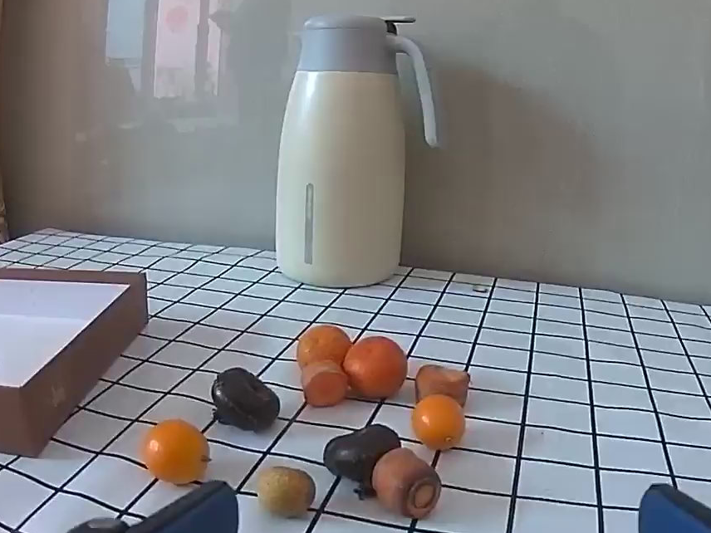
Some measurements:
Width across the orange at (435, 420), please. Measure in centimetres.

About 3.1 cm, judging by the image.

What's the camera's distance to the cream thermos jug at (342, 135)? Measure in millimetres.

I'd estimate 566 mm.

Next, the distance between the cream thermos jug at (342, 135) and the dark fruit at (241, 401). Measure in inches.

12.5 in or so.

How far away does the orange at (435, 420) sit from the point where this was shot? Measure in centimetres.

The depth is 35.6 cm.

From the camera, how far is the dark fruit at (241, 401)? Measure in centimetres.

Somewhere near 35.2 cm.

